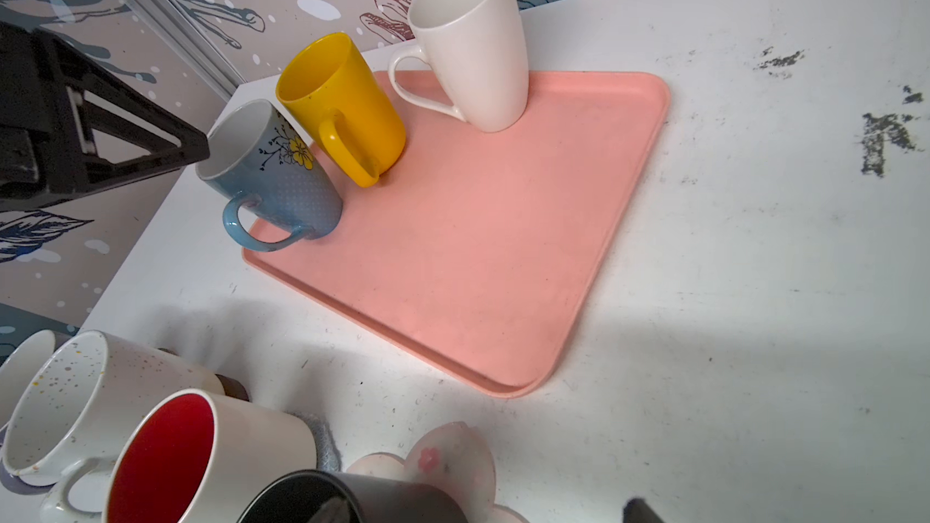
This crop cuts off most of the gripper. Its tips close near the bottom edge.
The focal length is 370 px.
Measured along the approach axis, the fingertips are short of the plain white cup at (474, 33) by 25.6 cm.
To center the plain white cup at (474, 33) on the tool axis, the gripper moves 0.4 cm to the left and 13.1 cm up.
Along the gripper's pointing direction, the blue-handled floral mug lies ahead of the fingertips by 26.6 cm.
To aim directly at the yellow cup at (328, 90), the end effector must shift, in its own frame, up.
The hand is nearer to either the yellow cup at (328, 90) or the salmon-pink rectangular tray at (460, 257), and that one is the salmon-pink rectangular tray.
